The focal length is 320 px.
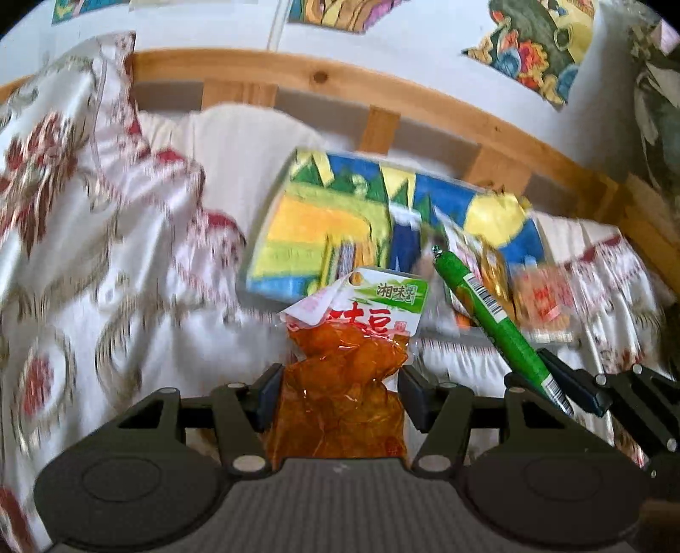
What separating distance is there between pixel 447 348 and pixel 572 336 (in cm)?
15.3

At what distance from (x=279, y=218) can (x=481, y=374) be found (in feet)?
0.908

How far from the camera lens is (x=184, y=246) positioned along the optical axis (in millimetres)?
285

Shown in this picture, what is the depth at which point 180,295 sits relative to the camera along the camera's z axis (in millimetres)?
262

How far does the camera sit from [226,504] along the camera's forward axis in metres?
0.046

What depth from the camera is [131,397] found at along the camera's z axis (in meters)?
0.176

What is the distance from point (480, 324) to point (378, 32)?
1.565 feet

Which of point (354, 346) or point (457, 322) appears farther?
point (457, 322)

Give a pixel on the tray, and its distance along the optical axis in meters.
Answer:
(323, 229), 0.359 meters

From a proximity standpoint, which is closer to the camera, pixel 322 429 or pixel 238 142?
pixel 322 429

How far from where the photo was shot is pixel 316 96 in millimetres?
405

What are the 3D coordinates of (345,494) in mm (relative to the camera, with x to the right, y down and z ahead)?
(1, 37, 51)

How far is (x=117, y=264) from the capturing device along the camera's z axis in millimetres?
203

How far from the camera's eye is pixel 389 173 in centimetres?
41.8

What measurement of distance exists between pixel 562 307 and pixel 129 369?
38.8cm

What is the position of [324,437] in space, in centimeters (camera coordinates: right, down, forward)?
(-0.8, 6.0, 12.4)

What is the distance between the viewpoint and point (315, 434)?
0.406ft

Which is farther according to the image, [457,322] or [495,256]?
[495,256]

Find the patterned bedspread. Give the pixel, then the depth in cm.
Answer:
(85, 297), 17.4 cm
